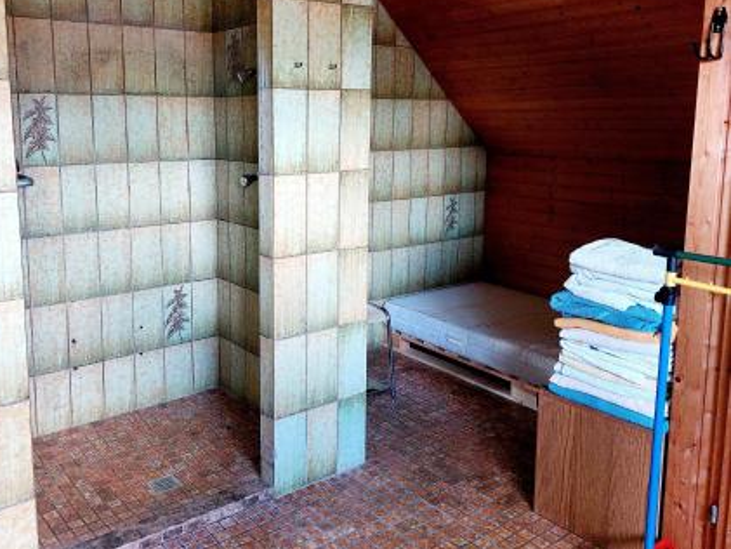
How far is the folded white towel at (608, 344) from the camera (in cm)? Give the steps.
Endpoints: (558, 336), (658, 355)
Physical size ≈ 36.5 cm
Size in the image = √((658 - 558)² + (355 - 336)²) = 102 px
Focal length ≈ 650 px
Distance from the camera = focal length × physical size / size in the image = 650 × 36.5 / 102 = 232.6 cm
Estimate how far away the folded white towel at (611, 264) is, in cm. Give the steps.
Endpoints: (570, 253), (666, 269)
Physical size ≈ 35.2 cm
Size in the image = √((666 - 570)² + (269 - 253)²) = 97 px
Distance from the camera = focal length × physical size / size in the image = 650 × 35.2 / 97 = 235.9 cm
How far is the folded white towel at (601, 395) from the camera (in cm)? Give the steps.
Endpoints: (549, 380), (653, 408)
Physical size ≈ 39.1 cm
Size in the image = √((653 - 549)² + (408 - 380)²) = 108 px
Distance from the camera = focal length × physical size / size in the image = 650 × 39.1 / 108 = 235.3 cm
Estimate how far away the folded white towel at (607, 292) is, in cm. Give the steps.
Endpoints: (563, 285), (660, 305)
Physical size ≈ 35.7 cm
Size in the image = √((660 - 563)² + (305 - 285)²) = 99 px
Distance from the camera = focal length × physical size / size in the image = 650 × 35.7 / 99 = 234.4 cm
